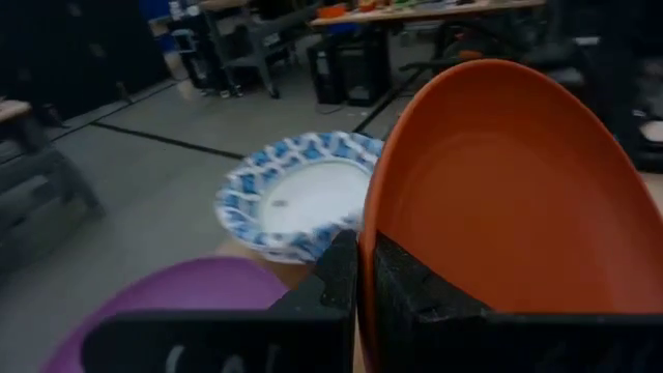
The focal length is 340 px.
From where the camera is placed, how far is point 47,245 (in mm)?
2185

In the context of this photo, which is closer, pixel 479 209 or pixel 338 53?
pixel 479 209

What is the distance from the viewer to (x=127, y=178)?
9.182 ft

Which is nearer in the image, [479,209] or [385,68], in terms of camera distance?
[479,209]

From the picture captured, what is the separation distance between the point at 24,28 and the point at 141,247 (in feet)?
12.670

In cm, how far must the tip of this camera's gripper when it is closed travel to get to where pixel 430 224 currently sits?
4.5

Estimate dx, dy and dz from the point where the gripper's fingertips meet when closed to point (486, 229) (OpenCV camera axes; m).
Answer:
(0.062, 0.000, 0.048)

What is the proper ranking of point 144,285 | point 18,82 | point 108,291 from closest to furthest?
point 144,285 < point 108,291 < point 18,82

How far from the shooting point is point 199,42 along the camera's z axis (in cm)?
420.1

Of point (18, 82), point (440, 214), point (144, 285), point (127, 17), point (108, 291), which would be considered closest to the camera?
point (440, 214)

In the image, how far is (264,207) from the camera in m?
0.374

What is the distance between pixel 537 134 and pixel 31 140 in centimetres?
305.7

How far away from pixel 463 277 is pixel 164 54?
605.1 centimetres

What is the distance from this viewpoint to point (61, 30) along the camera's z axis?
4.181 metres

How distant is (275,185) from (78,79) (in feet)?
17.767

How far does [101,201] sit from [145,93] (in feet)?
10.009

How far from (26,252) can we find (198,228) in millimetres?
1189

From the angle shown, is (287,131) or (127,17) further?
(127,17)

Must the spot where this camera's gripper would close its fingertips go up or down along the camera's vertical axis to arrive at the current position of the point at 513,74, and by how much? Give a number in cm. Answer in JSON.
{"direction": "up", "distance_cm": 7.5}

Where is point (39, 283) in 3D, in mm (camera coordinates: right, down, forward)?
(-1673, 532, 1889)

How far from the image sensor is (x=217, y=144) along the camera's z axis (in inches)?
119.12

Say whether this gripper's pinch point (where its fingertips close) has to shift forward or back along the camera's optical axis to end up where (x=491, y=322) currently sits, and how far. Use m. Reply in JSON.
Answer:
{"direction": "back", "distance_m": 0.072}

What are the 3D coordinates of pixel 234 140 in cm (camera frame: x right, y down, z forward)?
(-89.9, -44.9, 303.8)

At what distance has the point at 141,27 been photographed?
15.940 ft

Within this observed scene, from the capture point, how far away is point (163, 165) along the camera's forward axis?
2882 mm

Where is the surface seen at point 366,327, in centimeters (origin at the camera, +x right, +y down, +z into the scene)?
(0.9, 3.8, 9.1)

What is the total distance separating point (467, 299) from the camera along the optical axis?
6.3 cm
